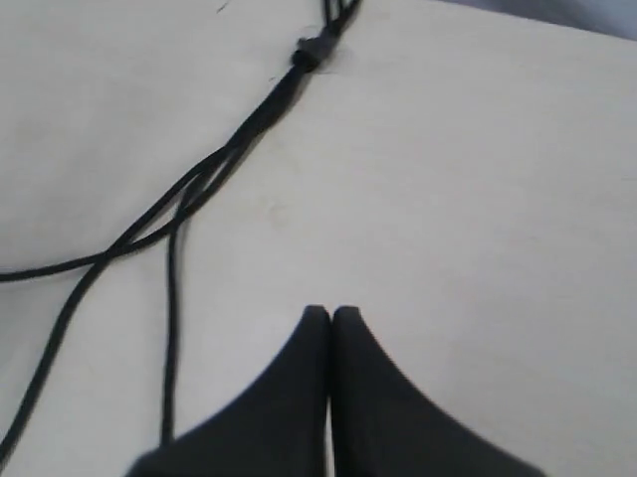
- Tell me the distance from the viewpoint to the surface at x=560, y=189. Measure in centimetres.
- ~36.7 cm
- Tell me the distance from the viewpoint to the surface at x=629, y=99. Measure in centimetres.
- ~40.1 cm
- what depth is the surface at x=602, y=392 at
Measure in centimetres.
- ~30.1 cm
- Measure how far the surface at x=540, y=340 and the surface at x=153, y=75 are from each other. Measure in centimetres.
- ~38.7 cm
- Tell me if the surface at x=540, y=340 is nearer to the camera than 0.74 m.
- yes
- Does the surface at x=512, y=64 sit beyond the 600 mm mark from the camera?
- no
